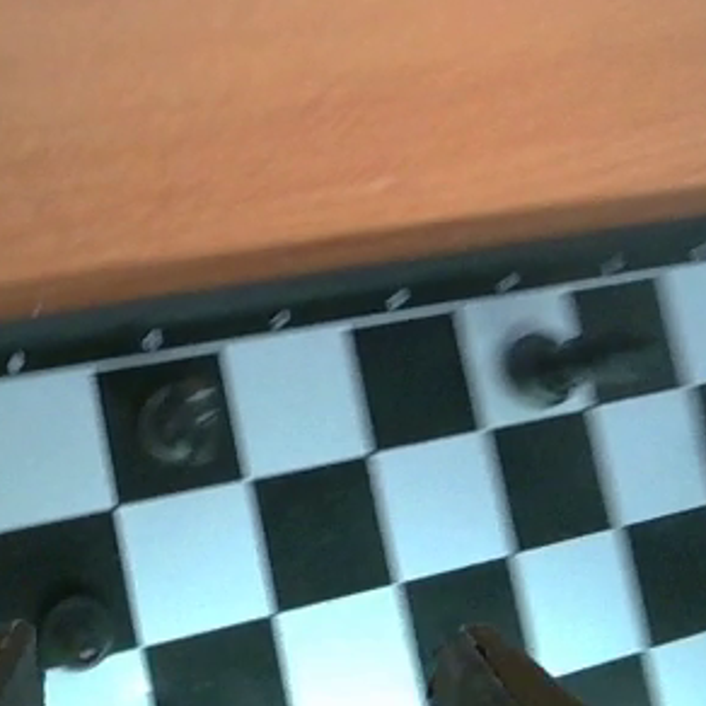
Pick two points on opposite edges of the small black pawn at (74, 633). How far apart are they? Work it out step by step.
True size ≈ 1.5 cm
Opposite edges: (74, 595), (74, 668)
Apparent size = 668 − 595 = 73 px
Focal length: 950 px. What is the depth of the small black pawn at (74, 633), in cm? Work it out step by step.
Depth = focal length × true size / apparent size = 950 × 1.5 / 73 = 19.5 cm
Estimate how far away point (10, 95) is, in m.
0.239
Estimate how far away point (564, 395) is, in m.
0.236
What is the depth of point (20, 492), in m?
0.209
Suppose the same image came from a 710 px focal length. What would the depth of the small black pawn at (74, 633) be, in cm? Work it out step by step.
Depth = focal length × true size / apparent size = 710 × 1.5 / 73 = 14.6 cm
